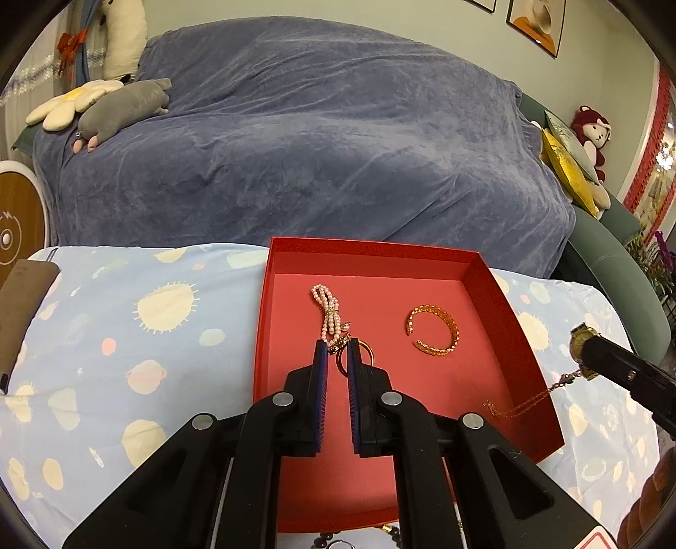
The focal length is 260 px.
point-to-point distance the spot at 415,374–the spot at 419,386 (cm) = 1.2
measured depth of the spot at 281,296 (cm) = 25.8
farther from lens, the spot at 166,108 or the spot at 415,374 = spot at 166,108
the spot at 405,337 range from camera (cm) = 24.8
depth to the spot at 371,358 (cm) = 22.4
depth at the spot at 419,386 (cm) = 21.4
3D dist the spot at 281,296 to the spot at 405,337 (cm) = 12.9
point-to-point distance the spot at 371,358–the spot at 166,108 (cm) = 127.2
